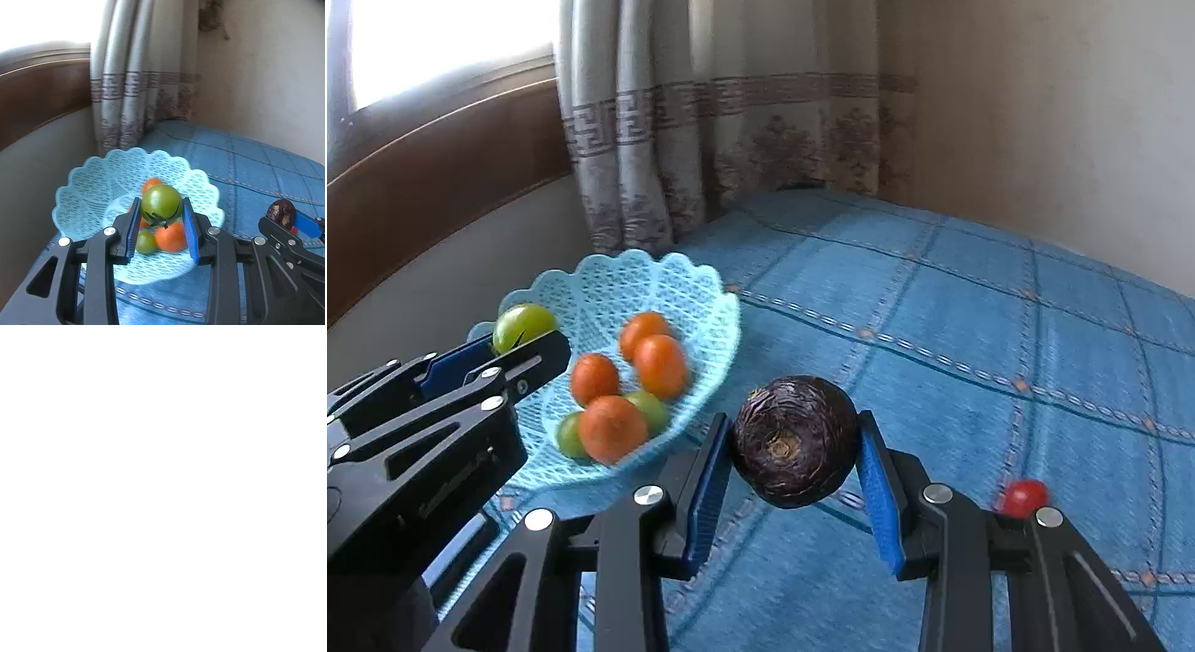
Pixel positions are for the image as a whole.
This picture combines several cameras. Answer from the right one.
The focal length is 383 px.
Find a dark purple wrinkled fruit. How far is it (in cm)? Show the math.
Pixel: (795, 440)
Opposite edges: (734, 436), (857, 448)
Span in pixels = √((857 − 734)² + (448 − 436)²) = 124 px
Actual span ≈ 3.7 cm
Distance = focal length × actual span ÷ span in pixels = 383 × 3.7 ÷ 124 = 11.4 cm
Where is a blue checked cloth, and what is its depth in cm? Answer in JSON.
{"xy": [1014, 363], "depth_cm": 26.1}
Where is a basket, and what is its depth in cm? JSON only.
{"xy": [649, 282], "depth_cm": 29.9}
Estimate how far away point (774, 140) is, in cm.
56.4
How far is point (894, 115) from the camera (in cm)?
92.6
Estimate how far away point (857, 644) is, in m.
0.129
